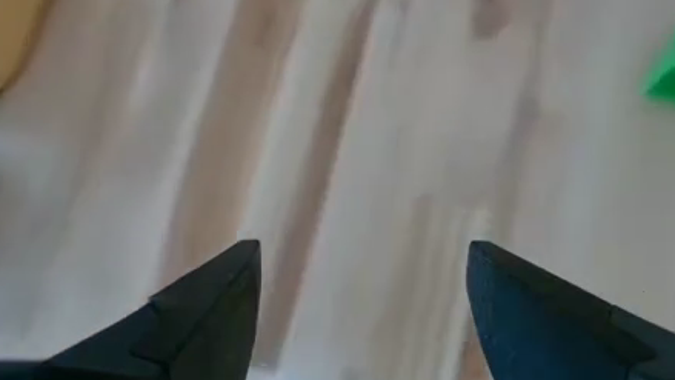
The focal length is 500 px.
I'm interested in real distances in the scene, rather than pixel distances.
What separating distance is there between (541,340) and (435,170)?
198 millimetres

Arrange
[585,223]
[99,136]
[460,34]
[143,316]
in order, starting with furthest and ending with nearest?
[99,136] > [460,34] > [585,223] > [143,316]

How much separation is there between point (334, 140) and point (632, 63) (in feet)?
0.54

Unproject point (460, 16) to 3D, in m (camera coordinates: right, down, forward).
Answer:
(0.071, -0.100, 0.286)

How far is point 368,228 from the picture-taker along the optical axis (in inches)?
10.72

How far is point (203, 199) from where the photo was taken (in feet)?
0.95

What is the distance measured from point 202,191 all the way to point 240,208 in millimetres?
26

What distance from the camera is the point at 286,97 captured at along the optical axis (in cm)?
29.4

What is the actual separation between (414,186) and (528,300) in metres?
0.19

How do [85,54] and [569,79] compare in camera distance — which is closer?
[569,79]

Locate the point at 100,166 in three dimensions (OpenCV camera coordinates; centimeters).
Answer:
(-14.8, -1.4, 30.6)

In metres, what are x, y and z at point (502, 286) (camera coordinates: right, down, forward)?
(0.030, 0.017, 0.091)

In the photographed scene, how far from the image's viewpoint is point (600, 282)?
0.815ft

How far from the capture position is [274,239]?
0.918ft

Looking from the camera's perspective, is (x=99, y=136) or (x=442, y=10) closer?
(x=442, y=10)

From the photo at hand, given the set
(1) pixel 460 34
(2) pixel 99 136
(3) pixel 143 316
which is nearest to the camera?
(3) pixel 143 316

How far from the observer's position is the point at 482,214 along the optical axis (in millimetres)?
264

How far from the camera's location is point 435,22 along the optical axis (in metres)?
0.29

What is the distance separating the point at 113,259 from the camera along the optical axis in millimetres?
293

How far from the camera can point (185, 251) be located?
0.29 m

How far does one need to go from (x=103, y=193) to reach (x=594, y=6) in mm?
305

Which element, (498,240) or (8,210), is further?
(8,210)

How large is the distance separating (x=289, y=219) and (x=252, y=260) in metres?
0.19
